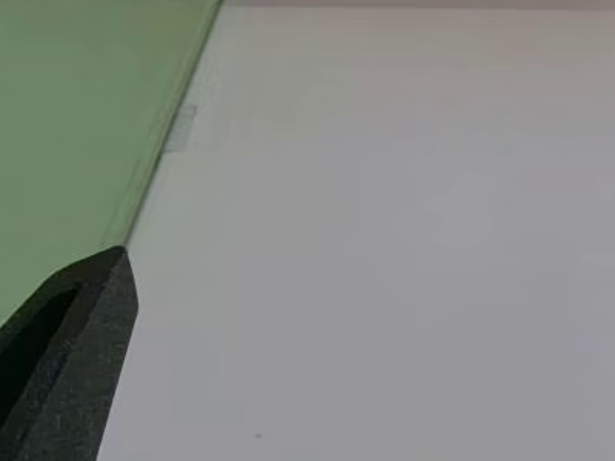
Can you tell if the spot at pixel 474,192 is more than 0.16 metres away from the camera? yes
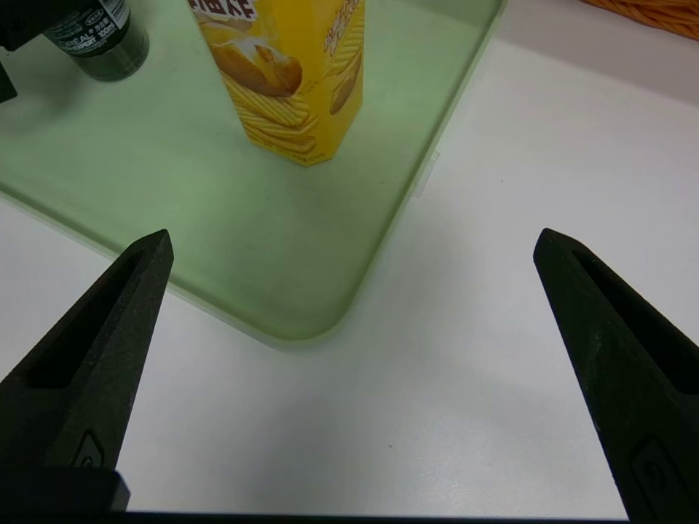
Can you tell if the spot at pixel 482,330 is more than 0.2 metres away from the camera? yes
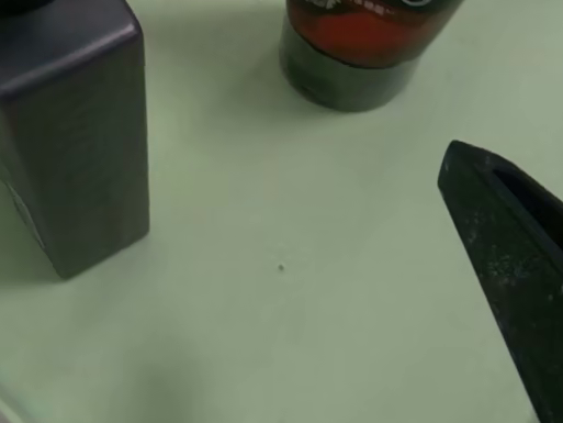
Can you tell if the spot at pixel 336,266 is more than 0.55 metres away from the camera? no
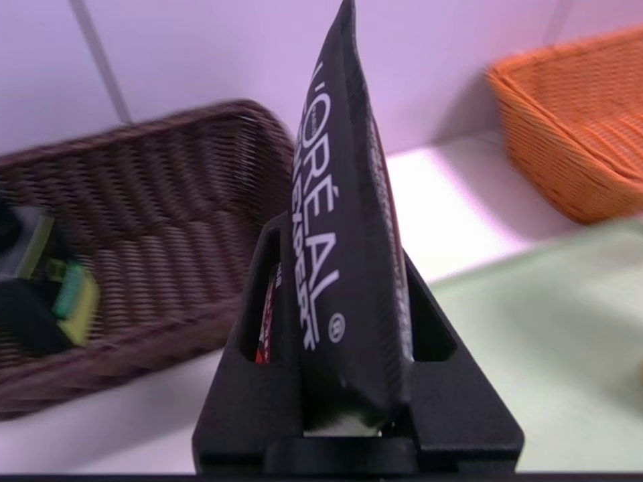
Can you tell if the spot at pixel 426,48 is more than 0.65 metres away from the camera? no
